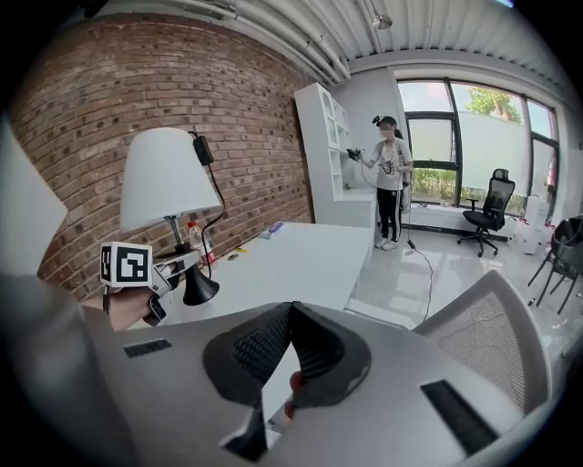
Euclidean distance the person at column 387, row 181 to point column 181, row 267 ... 177.9 cm
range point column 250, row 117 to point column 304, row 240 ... 93.7 cm
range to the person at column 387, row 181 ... 128.9 cm
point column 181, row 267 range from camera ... 21.9 cm
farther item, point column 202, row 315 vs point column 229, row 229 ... point column 229, row 229
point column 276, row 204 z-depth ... 109.5 cm
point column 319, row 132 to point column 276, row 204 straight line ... 78.1 cm
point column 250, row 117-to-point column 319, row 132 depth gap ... 29.1 cm
